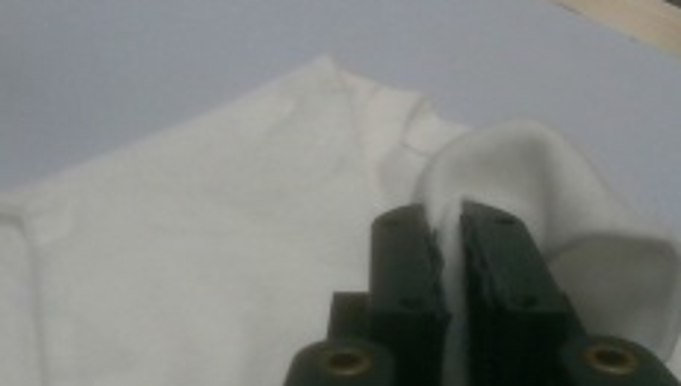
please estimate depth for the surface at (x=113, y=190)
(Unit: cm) 23.7 centimeters
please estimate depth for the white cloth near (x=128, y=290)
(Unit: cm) 21.0 centimeters
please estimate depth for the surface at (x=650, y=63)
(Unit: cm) 33.2 centimeters
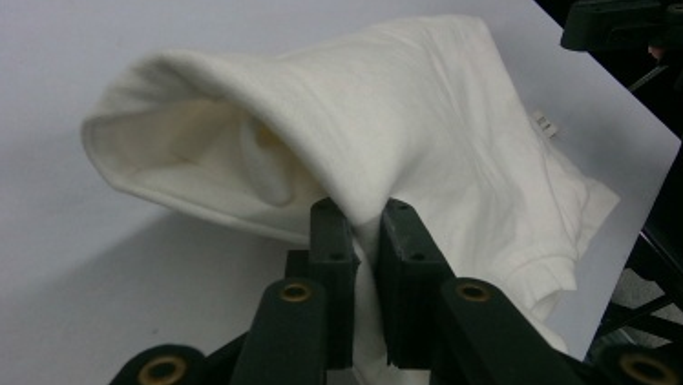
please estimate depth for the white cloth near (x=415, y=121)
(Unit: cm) 15.2 centimeters
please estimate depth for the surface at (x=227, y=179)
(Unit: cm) 10.9 centimeters
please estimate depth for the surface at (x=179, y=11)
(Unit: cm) 20.5 centimeters
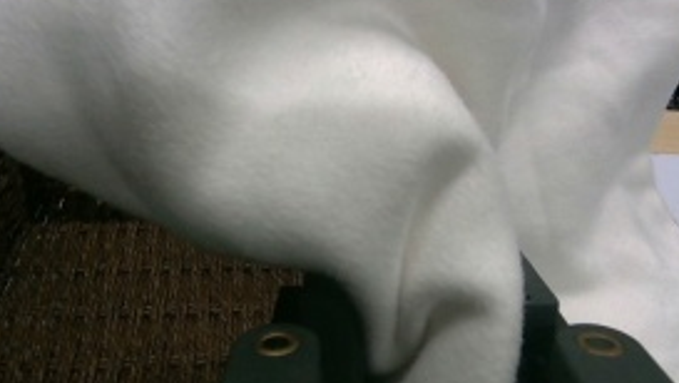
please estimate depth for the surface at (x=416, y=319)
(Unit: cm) 7.6 centimeters
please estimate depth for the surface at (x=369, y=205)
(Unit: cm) 7.3 centimeters
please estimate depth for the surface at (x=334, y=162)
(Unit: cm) 7.3 centimeters
